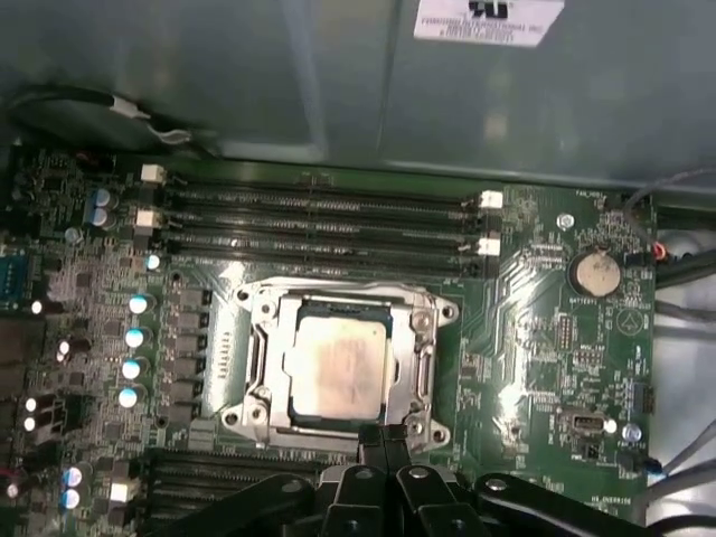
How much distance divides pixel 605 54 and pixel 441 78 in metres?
0.04

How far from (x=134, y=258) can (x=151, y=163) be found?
0.149 feet

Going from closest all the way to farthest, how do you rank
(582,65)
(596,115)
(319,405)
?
1. (582,65)
2. (596,115)
3. (319,405)

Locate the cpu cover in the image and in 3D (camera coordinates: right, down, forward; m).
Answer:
[260,363], at (-0.042, 0.040, 0.196)

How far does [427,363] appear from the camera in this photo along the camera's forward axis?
0.20 meters

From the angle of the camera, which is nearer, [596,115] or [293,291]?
[596,115]

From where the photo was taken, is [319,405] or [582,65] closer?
[582,65]

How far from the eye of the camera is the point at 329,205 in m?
0.20

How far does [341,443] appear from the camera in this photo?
197mm

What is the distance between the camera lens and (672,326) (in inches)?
8.59

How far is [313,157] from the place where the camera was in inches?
7.97

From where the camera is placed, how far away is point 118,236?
20.5 centimetres

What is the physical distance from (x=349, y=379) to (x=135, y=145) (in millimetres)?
144

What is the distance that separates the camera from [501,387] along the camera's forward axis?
0.660 ft

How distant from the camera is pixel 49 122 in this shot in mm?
173

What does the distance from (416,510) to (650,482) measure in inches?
6.50

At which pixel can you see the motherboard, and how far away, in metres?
[548, 337], 0.203 metres

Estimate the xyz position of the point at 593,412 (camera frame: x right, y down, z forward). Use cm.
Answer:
(10.8, 6.3, 19.9)

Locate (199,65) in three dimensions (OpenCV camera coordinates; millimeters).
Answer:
(-47, -63, 134)
